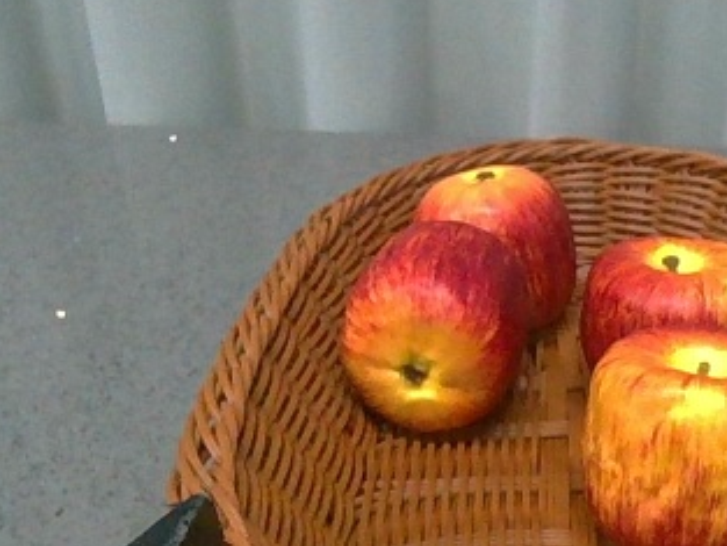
the surface at <68, 493>-the surface at <272, 433> closer to camera: surface at <272, 433>
distance from camera to the surface at <700, 94> (centimetres): 65.0
the surface at <704, 124> or the surface at <40, 54> in front: surface at <704, 124>
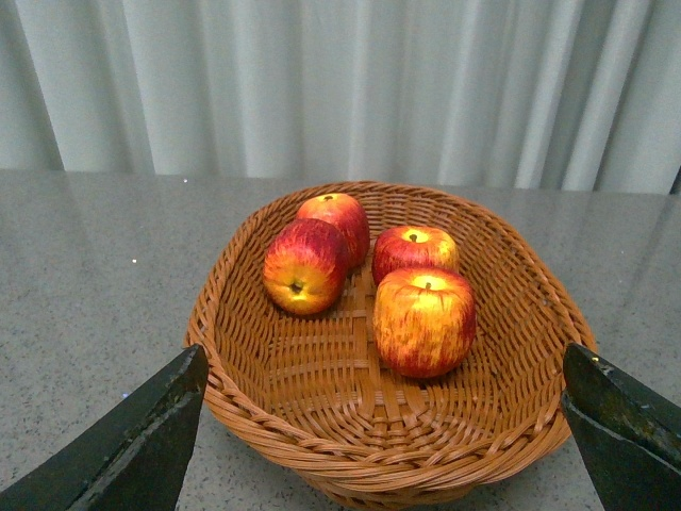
the surface at <587, 154>-the surface at <216, 338> closer to camera: surface at <216, 338>
distance from camera to the surface at <223, 197> (centimetres): 60.4
the surface at <366, 76> or the surface at <472, 328> in front: surface at <472, 328>
